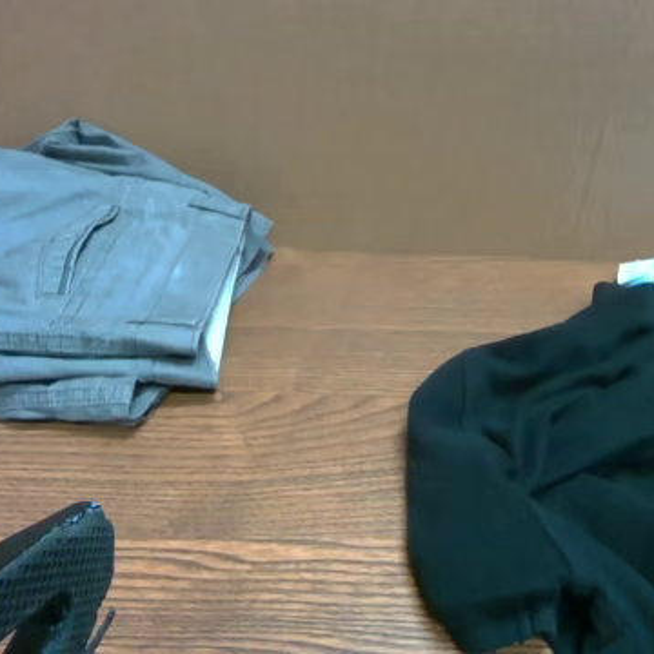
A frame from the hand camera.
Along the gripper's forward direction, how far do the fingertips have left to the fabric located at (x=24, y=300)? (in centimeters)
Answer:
27.4 cm
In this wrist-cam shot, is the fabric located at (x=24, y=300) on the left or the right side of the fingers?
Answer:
left
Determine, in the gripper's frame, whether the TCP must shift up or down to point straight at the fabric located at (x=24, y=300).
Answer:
down
